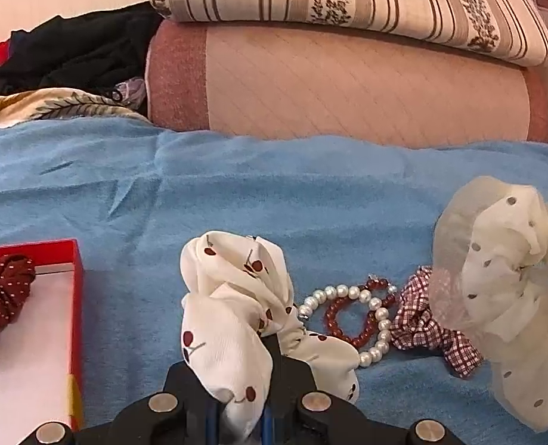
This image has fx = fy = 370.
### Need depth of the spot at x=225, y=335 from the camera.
Approx. 8.2 centimeters.

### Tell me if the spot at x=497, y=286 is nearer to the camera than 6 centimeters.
No.

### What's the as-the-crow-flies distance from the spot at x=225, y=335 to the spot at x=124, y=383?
Approx. 14.3 centimeters.

